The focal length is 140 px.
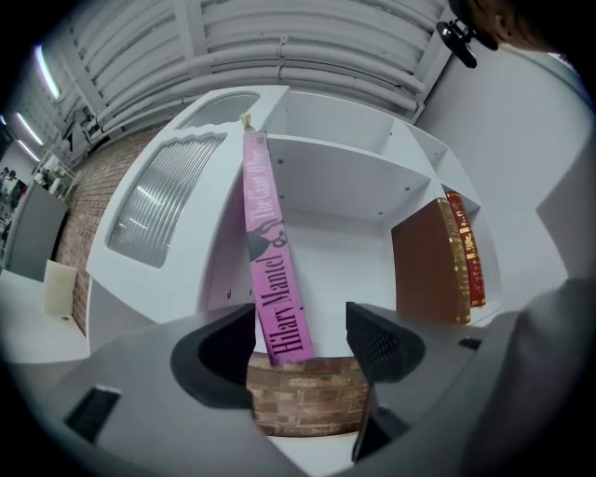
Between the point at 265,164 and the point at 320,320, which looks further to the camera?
the point at 320,320

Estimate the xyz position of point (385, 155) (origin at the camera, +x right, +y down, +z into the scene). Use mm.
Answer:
(328, -322, 464)

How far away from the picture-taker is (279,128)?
13.65 inches

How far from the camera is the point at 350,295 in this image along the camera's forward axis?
0.38 metres

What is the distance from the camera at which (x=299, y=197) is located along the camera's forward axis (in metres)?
0.39

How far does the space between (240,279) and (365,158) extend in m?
0.33

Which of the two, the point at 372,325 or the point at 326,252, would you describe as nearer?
the point at 372,325

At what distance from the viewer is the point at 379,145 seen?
0.48 metres

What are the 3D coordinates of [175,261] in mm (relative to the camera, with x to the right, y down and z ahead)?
(-135, 26, 121)

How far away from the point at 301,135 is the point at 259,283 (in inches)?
22.76

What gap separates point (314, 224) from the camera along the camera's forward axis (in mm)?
443

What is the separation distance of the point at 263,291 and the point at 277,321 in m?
0.02

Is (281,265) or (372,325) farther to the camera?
(281,265)

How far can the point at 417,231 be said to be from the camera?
0.819 ft

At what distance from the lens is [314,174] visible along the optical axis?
30.8cm

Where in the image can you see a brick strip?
(307, 405)

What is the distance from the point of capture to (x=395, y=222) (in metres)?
0.39

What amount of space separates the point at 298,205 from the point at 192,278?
1.161 feet
